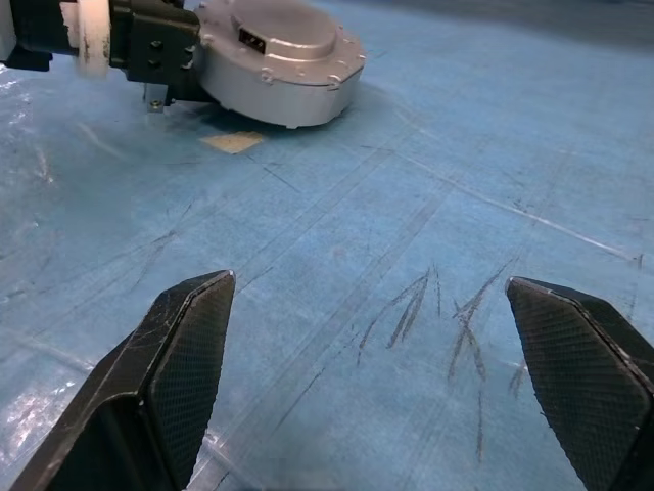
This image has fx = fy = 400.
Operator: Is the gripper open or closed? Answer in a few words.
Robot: It is open
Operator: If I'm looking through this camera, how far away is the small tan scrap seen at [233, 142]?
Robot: approx. 215 mm
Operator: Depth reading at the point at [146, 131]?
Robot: approx. 227 mm
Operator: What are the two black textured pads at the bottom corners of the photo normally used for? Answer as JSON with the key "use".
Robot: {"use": "gripping and holding objects"}
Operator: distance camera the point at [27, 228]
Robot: approx. 171 mm
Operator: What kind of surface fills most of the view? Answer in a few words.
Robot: A scuffed blue surface
